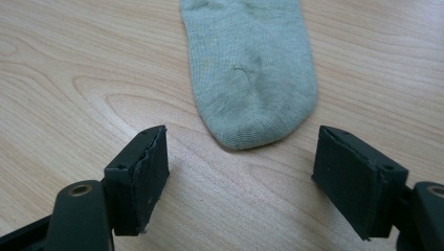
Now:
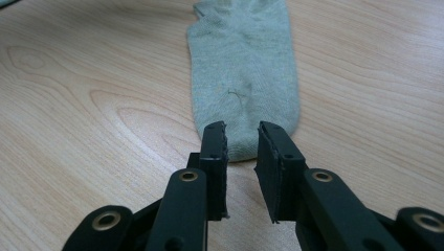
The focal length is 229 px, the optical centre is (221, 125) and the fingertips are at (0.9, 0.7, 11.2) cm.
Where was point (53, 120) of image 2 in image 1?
[32, 114]
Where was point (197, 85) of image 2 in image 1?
[196, 63]
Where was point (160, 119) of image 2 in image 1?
[157, 105]
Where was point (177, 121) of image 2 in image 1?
[176, 106]
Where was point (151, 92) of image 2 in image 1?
[144, 75]
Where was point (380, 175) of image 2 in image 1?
[417, 154]
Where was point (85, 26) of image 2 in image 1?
[62, 5]
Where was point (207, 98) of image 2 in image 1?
[209, 78]
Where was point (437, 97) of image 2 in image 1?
out of view
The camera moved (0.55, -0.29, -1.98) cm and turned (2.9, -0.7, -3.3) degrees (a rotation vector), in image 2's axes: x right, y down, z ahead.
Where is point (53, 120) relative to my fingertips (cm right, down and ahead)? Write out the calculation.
In image 1: (32, 114)
Lens distortion: small
Corrected for the turn = (32, 114) rotated by (-2.9, 0.7, 3.3) degrees = (38, 115)
Disparity in x = 38 - 53 = -15 px
Pixels from centre = 38 - 221 = -183 px
Depth = (focal length · move right - pixels from centre · move ahead) / disparity = (229 · 0.55 - (-183) · (-1.98)) / (-15) = (125.95 - 362.34) / (-15) = -236.39 / (-15) = 15.8 cm
Right of the camera ≈ -11.8 cm
Down from the camera ≈ -0.3 cm
Offset = (right, down, depth) - fingertips = (-11.8, -0.3, 15.8) - (0.9, 0.7, 11.2) = (-12.7, -1.0, 4.6) cm
Would the fingertips close on that exact spot? no
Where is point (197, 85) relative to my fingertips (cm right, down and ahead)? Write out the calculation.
In image 1: (196, 63)
Lens distortion: small
Corrected for the turn = (196, 63) rotated by (-2.9, 0.7, 3.3) degrees = (202, 74)
Disparity in y = 74 - 85 = -11 px
Pixels from centre = 74 - 125 = -51 px
Depth = (focal length · move down - pixels from centre · move ahead) / disparity = (229 · (-0.29) - (-51) · (-1.98)) / (-11) = (-66.41 - 100.98) / (-11) = -167.39 / (-11) = 15.2 cm
Right of the camera = (x - centre x) · depth / focal length = (197 - 221) · 15.2 / 229 = -1.6 cm
Down from the camera = (y - centre y) · depth / focal length = (85 - 125) · 15.2 / 229 = -2.7 cm
Offset = (right, down, depth) - fingertips = (-1.6, -2.7, 15.2) - (0.9, 0.7, 11.2) = (-2.5, -3.4, 4.0) cm
Would the fingertips close on that exact spot? no
